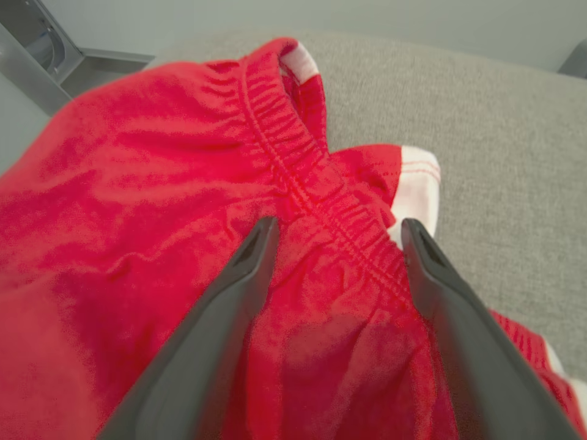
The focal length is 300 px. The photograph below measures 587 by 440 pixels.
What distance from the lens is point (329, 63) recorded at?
19.3cm

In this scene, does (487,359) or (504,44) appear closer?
(487,359)

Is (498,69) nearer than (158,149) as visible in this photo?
No

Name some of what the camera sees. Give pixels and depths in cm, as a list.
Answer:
- gathered elastic waistband (307,177): 11.4 cm
- red shorts (123,214): 11.6 cm
- white cuff (419,184): 11.9 cm

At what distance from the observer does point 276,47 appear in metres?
0.141

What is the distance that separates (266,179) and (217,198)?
0.020m

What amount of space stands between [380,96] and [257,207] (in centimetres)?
11.2

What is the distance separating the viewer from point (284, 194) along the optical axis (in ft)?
0.378

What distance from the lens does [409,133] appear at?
6.07 inches

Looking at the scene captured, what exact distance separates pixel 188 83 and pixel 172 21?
1.713 feet

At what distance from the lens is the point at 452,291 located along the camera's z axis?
0.071m

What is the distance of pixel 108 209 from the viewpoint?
11.7 centimetres

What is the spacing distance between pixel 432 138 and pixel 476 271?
75mm

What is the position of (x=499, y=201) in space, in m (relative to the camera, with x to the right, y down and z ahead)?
(0.096, -0.009, 0.128)

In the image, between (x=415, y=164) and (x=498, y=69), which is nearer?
(x=415, y=164)

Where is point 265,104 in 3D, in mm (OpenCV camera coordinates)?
(-11, -47, 122)

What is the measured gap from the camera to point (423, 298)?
81 mm

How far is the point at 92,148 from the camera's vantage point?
0.127 meters
